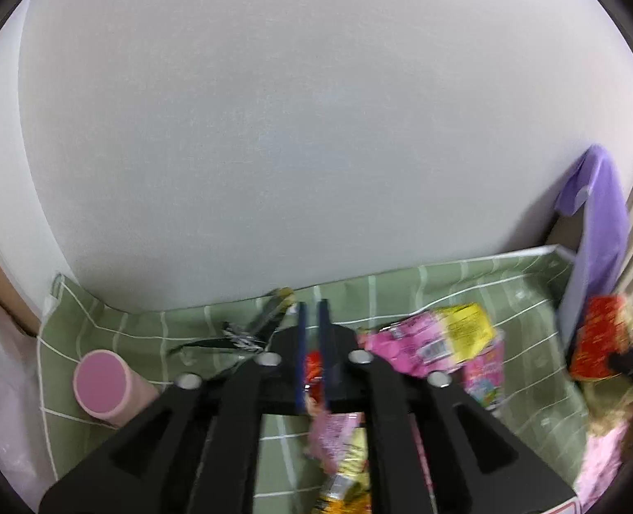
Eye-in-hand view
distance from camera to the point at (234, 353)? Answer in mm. 204 millimetres
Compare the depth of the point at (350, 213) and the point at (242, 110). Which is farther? the point at (350, 213)
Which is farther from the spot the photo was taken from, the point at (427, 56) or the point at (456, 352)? the point at (456, 352)
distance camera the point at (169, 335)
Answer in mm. 196 millimetres
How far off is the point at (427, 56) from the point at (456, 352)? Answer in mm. 242 millimetres
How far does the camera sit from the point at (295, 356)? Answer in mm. 84 millimetres
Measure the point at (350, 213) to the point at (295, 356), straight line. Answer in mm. 120 millimetres
